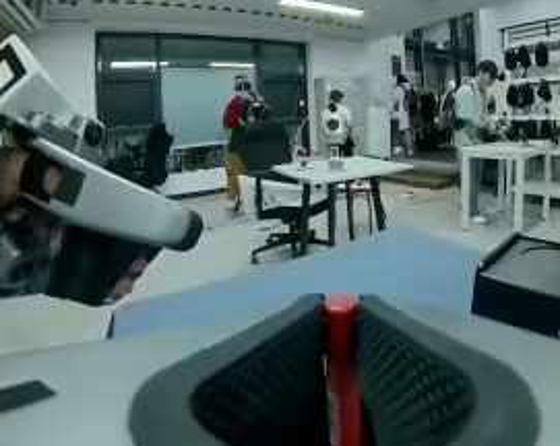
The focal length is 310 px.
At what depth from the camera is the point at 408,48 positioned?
3.829 metres

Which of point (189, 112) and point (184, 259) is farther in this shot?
point (189, 112)

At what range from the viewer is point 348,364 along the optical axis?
10.2 centimetres

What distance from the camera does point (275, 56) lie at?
416.1 cm

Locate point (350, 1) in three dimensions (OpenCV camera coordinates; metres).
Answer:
(0.771, -2.659, 3.065)

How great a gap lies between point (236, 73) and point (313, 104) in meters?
1.205

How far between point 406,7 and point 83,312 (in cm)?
446.4

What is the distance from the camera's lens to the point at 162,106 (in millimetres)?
4059

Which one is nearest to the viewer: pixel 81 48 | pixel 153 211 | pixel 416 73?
pixel 153 211

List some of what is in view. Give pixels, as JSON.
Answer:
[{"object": "red pen", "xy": [341, 416]}]

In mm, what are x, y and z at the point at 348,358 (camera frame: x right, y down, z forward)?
(21, 45, 102)

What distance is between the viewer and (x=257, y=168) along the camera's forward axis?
2.415 meters

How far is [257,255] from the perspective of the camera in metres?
2.491

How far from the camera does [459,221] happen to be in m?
2.643

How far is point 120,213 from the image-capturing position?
0.533 ft

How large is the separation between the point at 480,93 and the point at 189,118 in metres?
3.674

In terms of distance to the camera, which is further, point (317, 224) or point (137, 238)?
point (317, 224)

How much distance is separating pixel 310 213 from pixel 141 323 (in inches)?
69.30
